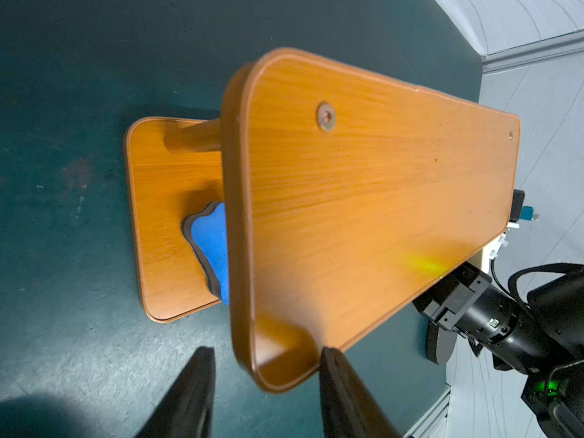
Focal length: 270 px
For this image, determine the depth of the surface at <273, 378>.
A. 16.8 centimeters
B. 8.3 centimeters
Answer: B
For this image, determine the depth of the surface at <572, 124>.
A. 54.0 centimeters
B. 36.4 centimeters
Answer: A
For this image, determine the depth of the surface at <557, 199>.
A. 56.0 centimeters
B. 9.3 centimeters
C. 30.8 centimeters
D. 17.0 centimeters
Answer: A
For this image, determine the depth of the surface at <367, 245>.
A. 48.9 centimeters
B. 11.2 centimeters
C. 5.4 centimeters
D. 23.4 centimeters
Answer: B
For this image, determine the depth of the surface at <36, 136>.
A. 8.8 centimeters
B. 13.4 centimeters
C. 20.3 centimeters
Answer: B
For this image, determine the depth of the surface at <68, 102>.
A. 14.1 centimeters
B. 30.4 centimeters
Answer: A
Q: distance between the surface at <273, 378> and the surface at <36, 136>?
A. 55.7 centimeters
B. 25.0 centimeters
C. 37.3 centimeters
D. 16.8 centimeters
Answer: D
